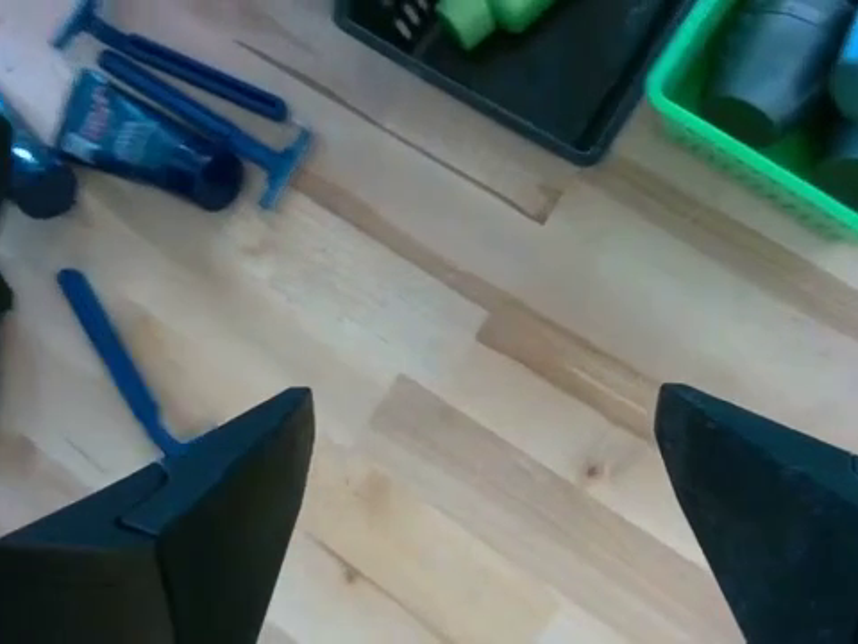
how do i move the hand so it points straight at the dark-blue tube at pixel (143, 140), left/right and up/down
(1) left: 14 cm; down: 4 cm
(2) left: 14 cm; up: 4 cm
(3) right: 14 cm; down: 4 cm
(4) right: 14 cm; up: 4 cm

(2)

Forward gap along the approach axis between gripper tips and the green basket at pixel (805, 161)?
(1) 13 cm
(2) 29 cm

(1)

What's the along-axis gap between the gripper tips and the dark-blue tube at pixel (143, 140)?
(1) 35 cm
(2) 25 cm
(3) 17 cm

(3)

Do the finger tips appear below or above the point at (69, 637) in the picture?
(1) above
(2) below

(1)

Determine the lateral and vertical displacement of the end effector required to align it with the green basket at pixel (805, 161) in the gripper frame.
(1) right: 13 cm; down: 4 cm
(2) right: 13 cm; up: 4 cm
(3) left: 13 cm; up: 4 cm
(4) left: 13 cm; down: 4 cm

(2)

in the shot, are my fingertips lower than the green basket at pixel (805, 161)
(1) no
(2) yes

(2)

